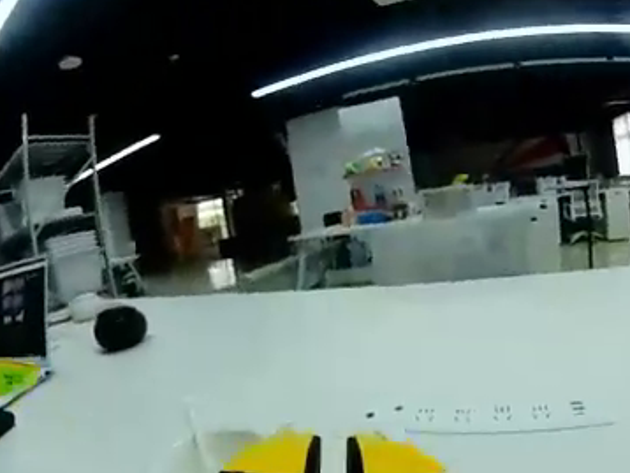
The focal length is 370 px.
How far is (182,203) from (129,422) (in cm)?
527.4

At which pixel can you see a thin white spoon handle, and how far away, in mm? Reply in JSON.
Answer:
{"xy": [192, 419], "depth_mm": 413}

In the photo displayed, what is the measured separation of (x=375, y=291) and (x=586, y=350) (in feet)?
1.926

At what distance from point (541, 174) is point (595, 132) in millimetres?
1144

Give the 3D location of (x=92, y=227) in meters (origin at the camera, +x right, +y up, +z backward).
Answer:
(-1.668, 0.090, -2.432)

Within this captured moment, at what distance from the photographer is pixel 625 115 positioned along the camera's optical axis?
12.449 feet

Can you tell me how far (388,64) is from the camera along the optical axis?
13.697 ft

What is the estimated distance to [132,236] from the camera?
5.222 metres

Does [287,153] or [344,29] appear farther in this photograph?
[287,153]

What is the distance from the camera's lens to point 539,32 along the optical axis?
2.762 meters

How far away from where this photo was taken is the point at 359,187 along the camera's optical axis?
3989 mm

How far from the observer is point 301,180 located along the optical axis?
5.740 metres

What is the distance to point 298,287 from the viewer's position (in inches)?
147.90

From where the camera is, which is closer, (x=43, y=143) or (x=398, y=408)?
(x=398, y=408)

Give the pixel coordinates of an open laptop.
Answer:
(11, 308)

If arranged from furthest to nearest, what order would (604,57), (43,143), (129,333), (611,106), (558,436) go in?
(611,106)
(604,57)
(43,143)
(129,333)
(558,436)

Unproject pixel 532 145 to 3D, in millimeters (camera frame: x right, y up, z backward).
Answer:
(2967, 1312, -4396)

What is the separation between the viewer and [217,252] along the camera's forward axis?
5.374 meters

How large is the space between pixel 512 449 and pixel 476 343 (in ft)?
0.835
